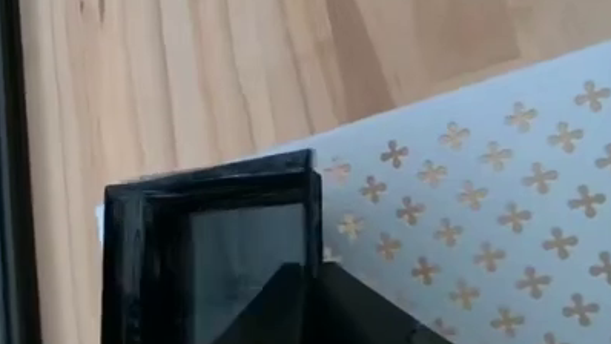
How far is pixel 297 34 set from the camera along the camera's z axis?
12.20 inches

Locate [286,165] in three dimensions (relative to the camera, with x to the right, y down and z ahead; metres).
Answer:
(-0.005, -0.002, 0.121)

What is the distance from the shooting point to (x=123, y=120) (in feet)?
1.129

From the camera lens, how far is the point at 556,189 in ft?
0.405

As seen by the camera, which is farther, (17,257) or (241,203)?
(17,257)

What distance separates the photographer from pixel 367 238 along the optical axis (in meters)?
0.136

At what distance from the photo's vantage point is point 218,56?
0.326m

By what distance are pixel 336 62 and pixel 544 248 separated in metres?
0.198

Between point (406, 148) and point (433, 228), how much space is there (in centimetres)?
2.3

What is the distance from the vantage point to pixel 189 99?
328mm

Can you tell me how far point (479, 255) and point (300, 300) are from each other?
0.060 meters

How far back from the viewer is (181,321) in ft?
0.420

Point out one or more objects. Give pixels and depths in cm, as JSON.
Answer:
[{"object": "white board", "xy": [570, 166], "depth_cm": 12.3}, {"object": "square plate", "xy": [217, 267], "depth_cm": 12.8}]

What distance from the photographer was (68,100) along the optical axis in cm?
36.5

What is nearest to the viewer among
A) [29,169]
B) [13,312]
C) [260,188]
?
[260,188]

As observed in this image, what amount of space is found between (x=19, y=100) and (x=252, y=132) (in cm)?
20.8

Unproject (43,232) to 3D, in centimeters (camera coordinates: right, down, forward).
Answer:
(-19.4, 4.5, 35.2)

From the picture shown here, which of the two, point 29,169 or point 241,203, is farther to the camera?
point 29,169
